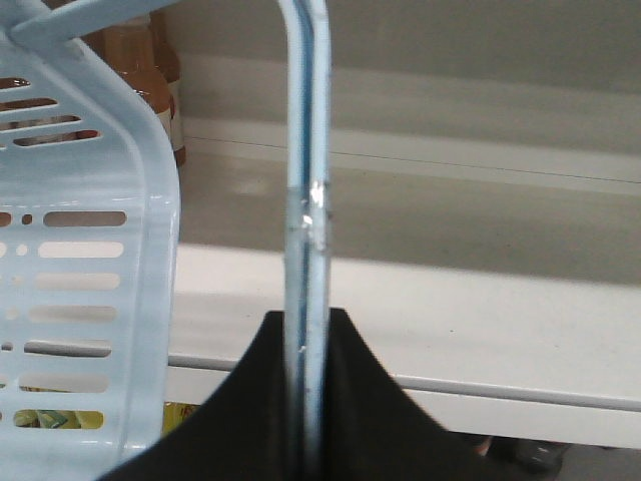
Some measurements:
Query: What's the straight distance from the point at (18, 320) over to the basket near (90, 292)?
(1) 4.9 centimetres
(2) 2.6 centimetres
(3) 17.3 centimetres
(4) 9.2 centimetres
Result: 1
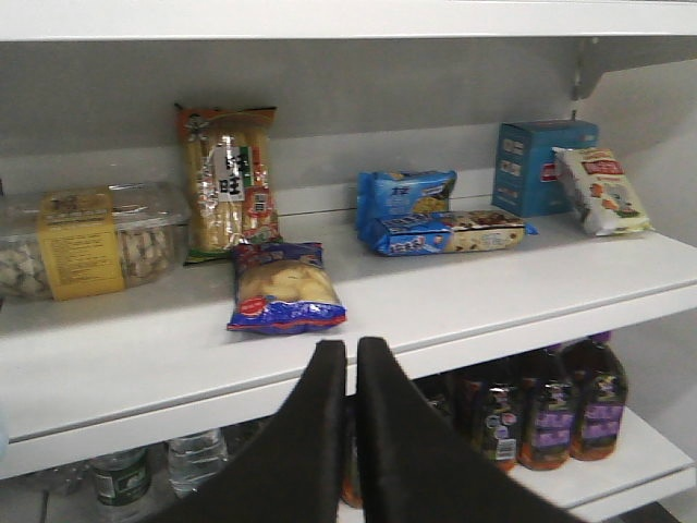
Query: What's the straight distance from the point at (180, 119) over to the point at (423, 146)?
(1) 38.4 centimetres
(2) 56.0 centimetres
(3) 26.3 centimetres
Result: 1
